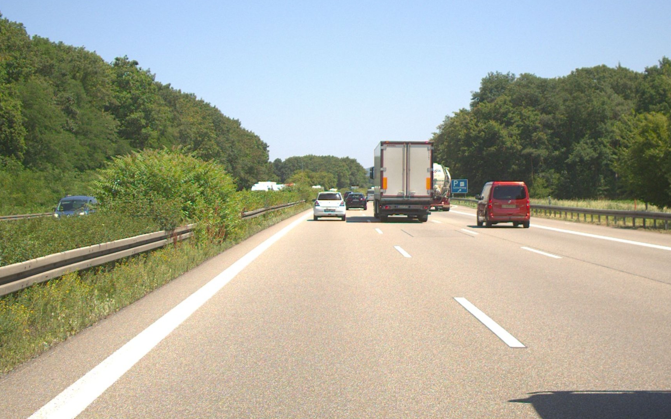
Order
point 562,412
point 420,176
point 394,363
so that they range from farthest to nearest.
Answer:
point 420,176, point 394,363, point 562,412

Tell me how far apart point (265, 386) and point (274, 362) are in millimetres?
1379

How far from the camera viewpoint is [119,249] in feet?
66.5

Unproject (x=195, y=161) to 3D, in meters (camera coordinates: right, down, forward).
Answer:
(-3.75, -1.27, 35.67)

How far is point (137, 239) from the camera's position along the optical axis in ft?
71.2

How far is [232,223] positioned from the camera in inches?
1381

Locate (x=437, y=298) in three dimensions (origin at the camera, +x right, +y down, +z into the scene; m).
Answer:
(1.43, 1.24, 18.63)

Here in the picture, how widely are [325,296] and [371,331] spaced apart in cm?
467

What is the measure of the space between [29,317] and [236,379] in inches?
123

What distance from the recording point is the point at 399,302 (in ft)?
58.8

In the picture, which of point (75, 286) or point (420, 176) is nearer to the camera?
point (75, 286)

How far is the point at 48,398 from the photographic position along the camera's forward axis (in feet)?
31.8

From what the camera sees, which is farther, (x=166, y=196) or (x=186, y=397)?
(x=166, y=196)

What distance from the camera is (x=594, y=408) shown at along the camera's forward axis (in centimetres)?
927

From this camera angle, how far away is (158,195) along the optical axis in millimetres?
26994

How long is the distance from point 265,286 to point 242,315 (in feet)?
15.4

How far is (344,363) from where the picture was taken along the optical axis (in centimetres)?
1165

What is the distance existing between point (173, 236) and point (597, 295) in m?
10.3

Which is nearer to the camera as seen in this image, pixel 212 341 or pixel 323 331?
pixel 212 341

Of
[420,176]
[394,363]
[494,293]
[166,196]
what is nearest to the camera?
[394,363]

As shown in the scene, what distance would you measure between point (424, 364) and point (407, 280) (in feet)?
34.6

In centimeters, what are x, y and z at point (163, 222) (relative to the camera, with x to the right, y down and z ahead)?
(-326, 25, 2523)

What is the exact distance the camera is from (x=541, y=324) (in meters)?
15.2
